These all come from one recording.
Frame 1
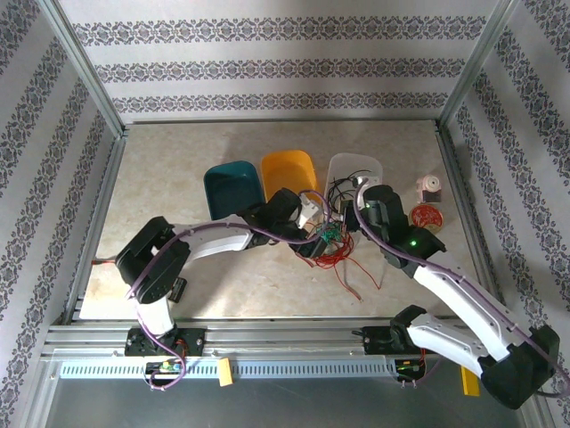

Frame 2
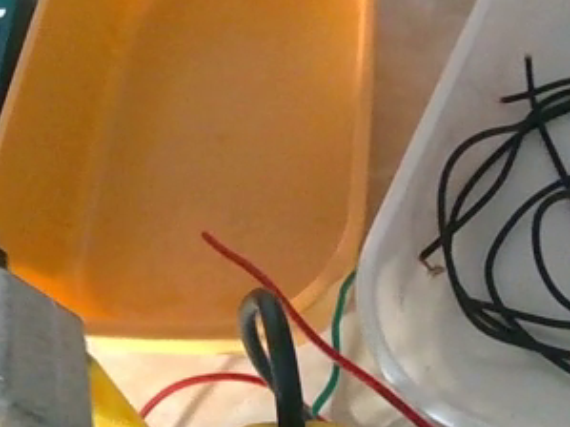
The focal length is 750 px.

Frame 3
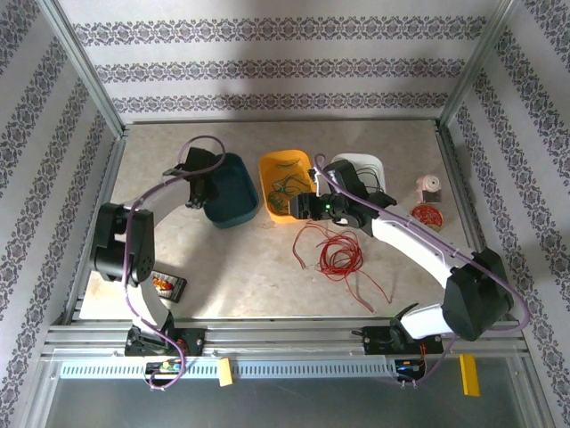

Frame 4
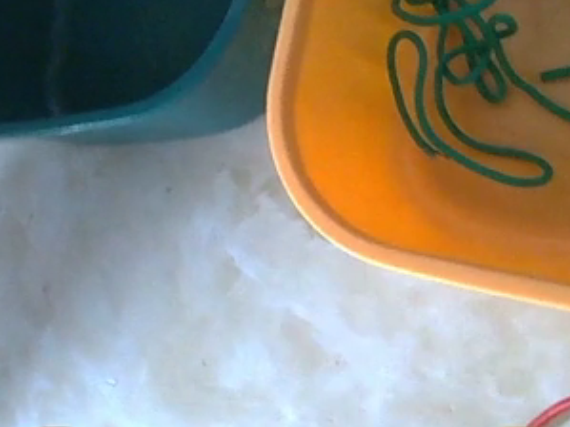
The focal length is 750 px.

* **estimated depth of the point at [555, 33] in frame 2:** 35.1cm
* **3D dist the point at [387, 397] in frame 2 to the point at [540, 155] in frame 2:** 12.8cm
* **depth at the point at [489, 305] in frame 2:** 30.2cm
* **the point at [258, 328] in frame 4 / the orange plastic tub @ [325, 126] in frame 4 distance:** 9.3cm
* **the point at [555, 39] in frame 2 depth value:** 35.2cm
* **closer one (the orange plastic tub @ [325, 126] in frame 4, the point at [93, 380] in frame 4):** the orange plastic tub @ [325, 126] in frame 4
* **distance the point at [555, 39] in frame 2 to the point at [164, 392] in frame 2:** 24.1cm
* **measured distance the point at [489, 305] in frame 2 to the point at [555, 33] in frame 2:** 14.0cm
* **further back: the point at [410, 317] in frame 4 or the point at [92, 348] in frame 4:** the point at [92, 348] in frame 4
